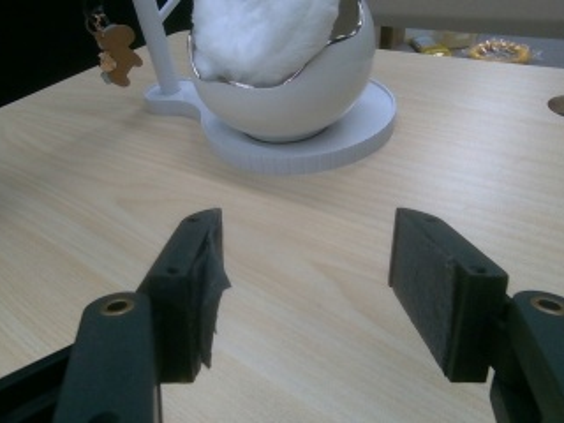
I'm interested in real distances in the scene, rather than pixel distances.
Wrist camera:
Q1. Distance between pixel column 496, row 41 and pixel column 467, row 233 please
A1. Roughly 231.2 centimetres in a straight line.

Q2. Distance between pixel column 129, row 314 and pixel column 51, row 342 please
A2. Roughly 16.8 centimetres in a straight line.

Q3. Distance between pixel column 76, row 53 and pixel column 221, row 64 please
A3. Roughly 51.1 centimetres in a straight line.

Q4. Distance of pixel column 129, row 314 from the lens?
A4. Close to 6.4 centimetres.

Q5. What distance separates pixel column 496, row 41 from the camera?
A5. Its depth is about 207.1 centimetres.

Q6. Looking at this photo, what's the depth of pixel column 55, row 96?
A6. Depth: 45.0 centimetres.

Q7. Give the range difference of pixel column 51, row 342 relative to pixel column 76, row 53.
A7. Around -43.5 centimetres, I think.

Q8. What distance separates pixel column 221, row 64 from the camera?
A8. The camera is 25.3 centimetres from pixel column 221, row 64.

